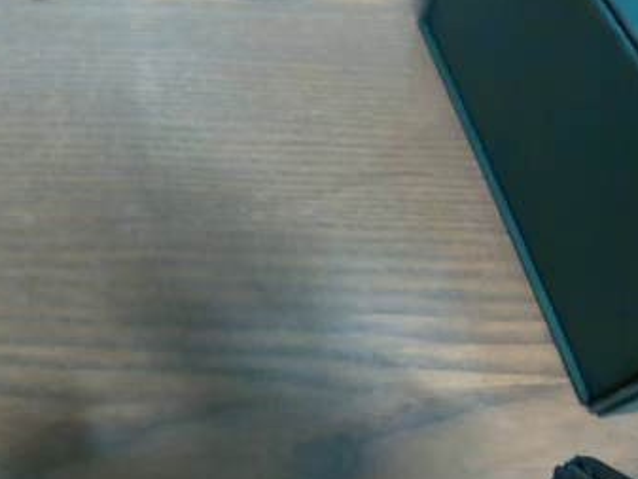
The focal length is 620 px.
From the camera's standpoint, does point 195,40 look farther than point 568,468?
Yes

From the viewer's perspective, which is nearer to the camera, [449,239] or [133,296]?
[133,296]

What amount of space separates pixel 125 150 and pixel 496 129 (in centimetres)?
13.5

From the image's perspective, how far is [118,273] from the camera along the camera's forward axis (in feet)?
0.645

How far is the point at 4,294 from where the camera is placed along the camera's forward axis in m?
0.186

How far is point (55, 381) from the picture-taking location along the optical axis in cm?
17.5

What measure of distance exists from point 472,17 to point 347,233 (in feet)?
0.312

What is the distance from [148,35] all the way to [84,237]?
0.332 feet

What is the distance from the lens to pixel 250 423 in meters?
0.178

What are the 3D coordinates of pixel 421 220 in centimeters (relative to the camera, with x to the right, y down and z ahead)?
(3.6, -0.7, 22.8)

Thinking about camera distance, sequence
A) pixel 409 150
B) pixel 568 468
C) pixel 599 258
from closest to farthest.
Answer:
pixel 568 468, pixel 599 258, pixel 409 150

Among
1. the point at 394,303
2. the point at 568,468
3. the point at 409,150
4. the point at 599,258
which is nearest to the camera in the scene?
the point at 568,468

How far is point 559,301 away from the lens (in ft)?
0.673

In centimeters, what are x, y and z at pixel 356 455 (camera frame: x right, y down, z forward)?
(1.1, 6.3, 17.9)

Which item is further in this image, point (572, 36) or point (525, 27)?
point (525, 27)

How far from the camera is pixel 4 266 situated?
19.1cm

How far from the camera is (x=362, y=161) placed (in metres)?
0.238

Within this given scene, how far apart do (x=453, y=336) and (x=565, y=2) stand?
0.344 feet

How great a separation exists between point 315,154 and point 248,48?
6.0 cm

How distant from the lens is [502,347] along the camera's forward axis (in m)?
0.207

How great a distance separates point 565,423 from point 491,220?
0.247ft

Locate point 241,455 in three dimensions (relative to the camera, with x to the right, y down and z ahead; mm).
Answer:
(-23, 62, 173)

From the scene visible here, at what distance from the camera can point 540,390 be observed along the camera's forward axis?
0.201 meters
